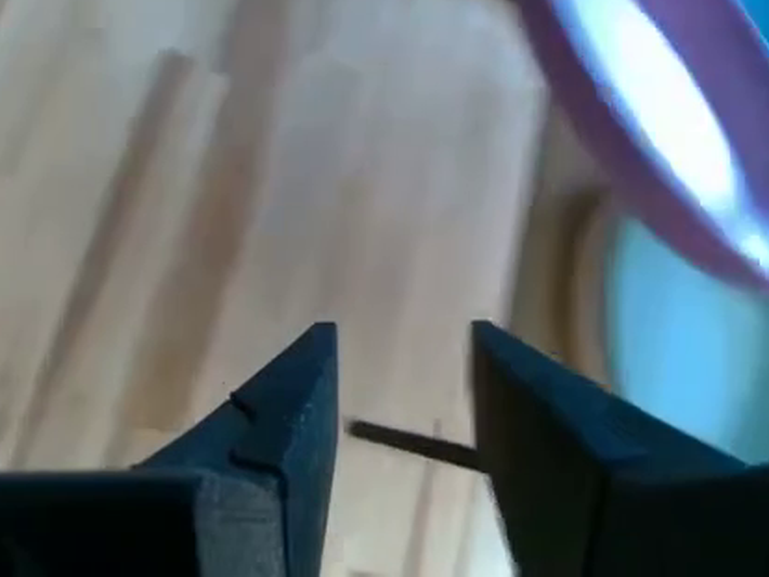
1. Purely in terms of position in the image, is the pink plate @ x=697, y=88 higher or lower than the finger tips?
Higher
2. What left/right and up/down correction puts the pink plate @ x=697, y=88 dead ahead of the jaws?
Right 14.4cm and up 2.7cm
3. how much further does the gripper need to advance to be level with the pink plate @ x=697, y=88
18.2cm
